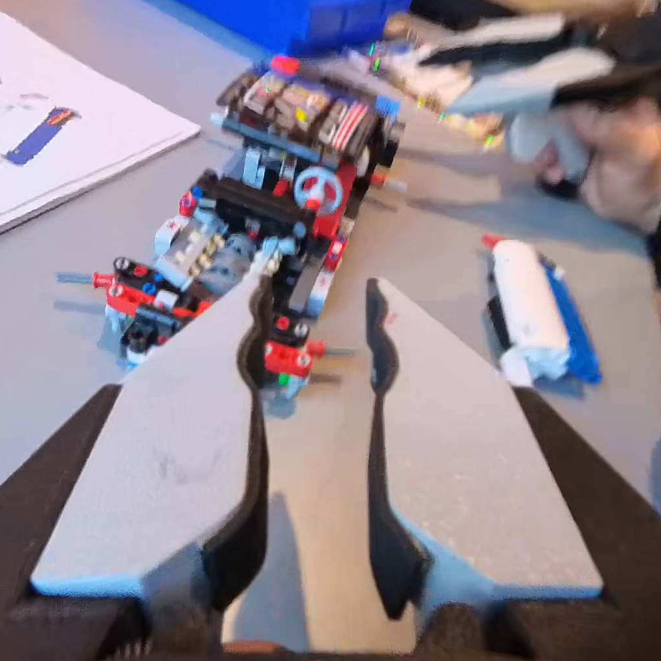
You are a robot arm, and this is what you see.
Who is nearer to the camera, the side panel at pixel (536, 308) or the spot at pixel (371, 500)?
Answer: The spot at pixel (371, 500) is the nearer one.
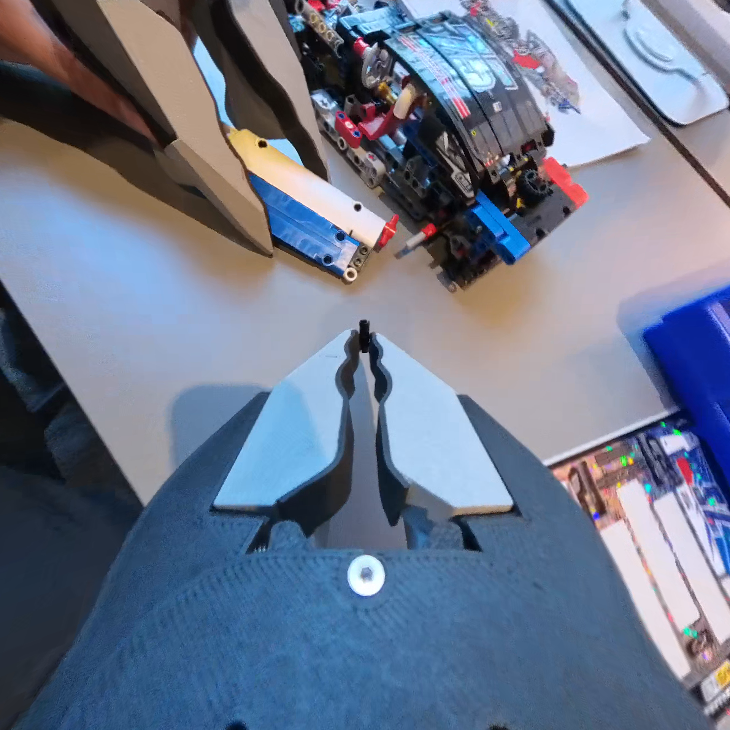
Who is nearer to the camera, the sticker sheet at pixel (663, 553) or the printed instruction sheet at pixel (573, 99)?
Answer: The sticker sheet is the nearer one.
